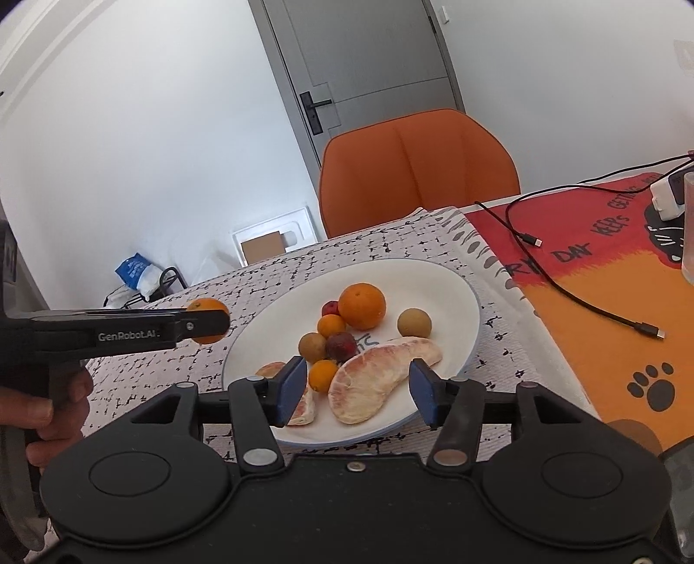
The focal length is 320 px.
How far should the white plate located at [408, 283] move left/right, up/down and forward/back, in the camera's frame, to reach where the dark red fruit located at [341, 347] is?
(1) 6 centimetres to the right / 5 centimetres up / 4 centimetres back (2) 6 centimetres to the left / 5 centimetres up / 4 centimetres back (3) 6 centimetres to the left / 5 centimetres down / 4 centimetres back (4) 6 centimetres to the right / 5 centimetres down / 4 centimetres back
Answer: (3) 6 centimetres to the left / 5 centimetres down / 4 centimetres back
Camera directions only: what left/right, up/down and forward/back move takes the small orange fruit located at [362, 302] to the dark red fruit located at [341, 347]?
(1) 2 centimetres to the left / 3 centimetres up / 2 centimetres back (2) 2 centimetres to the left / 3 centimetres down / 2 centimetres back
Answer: (2) 2 centimetres to the left / 3 centimetres down / 2 centimetres back
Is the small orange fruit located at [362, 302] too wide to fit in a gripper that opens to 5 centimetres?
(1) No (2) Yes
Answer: (1) No
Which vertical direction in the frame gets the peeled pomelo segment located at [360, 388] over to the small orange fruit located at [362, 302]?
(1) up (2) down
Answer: (1) up
